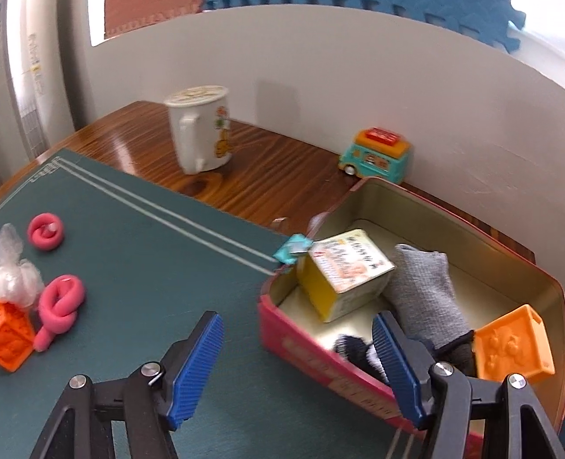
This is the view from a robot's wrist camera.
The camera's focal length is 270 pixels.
Operator: What's the camera's distance to the point at (472, 151)? Reply in plain English.
Robot: Around 26.7 cm.
Operator: Is the point at (242, 265) more than 20 cm from where the picture was taken?
Robot: yes
Operator: Quick one: the point at (351, 213) nearer the lens than the point at (153, 368)?
Robot: no
Operator: How far from the camera would you say the point at (93, 88) is? Reply in plain English.
Robot: 85.1 cm or so.
Operator: Which is nearer to the camera, would you say: the point at (370, 138) or the point at (91, 144)? Reply in plain English.
Robot: The point at (370, 138), by the look of it.
Operator: Estimate the distance that separates the point at (93, 88) and the point at (153, 368). Reply in plain English.
Robot: Around 129.7 cm, point to point.
Operator: How long would a straight line from the point at (91, 144) to the point at (472, 151) be? Reply in plain English.
Robot: roughly 67.6 cm
Operator: distance the point at (370, 138) and the point at (351, 213)
Reply in plain English.
Robot: About 12.4 cm, straight-line.
